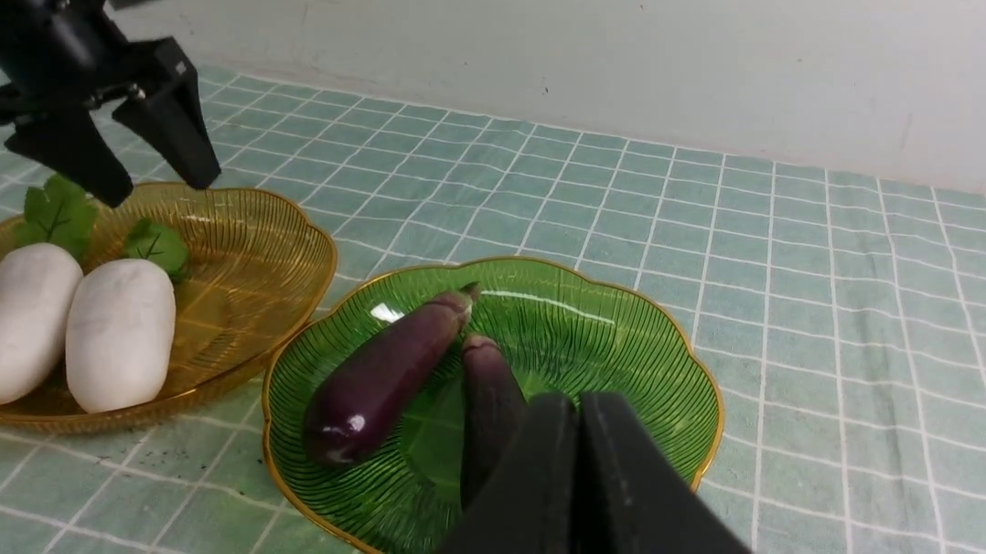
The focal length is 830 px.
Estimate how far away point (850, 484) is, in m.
0.461
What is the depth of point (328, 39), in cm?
86.9
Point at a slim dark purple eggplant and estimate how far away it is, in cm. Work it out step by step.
Pixel: (360, 399)
Opposite edges: (360, 347), (419, 388)
Size in pixels = √((419 - 360)² + (388 - 347)²) = 72 px
True size ≈ 4.1 cm
Depth = focal length × true size / size in pixels = 830 × 4.1 / 72 = 47.3 cm
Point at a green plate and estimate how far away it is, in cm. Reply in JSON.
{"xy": [588, 337], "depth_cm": 54.1}
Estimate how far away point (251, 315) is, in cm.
55.5
